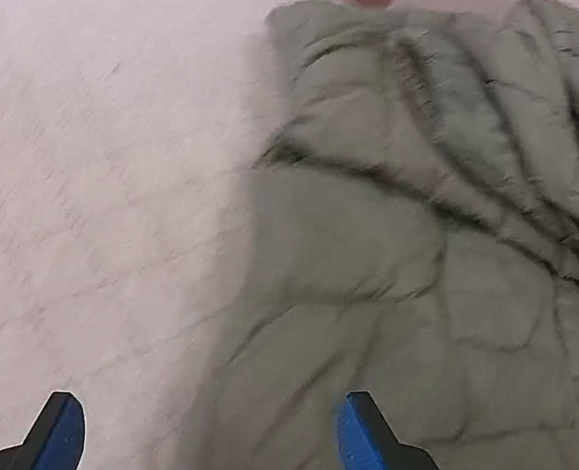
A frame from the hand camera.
Of the two, point (9, 422) and point (148, 102), which one is farther back? Answer in a sentence.
Answer: As for point (9, 422) and point (148, 102), the farther away is point (148, 102).
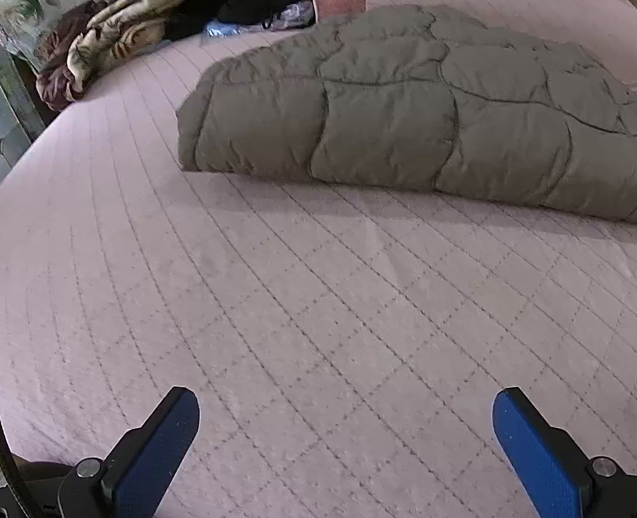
Of the two, point (475, 368) and point (256, 227), which one is farther back? Answer in a sentence.
Answer: As for point (475, 368) and point (256, 227), the farther away is point (256, 227).
